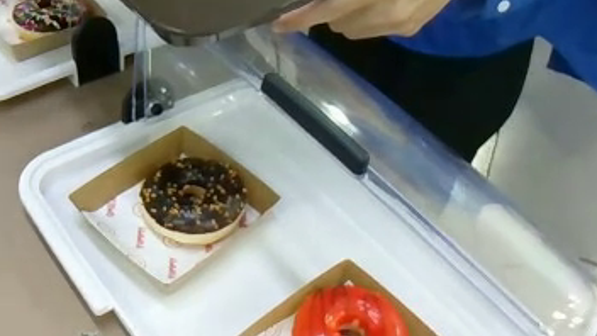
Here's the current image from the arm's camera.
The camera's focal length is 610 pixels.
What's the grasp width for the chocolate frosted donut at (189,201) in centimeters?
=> roughly 9.2 centimeters
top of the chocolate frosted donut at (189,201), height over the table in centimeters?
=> roughly 2.6 centimeters
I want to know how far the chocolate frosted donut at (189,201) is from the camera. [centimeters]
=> roughly 53.9 centimeters
